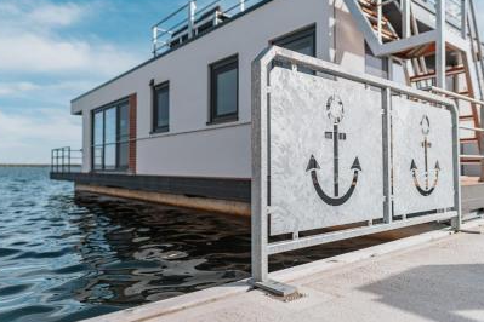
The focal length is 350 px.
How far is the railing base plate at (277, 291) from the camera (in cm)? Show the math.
Edges: (253, 282), (301, 297)
True size ≈ 27.6 cm
Size in the image = sqrt((301 - 253)^2 + (297 - 282)^2) = 50 px
Distance = focal length * true size / size in the image = 350 * 27.6 / 50 = 193.2 cm
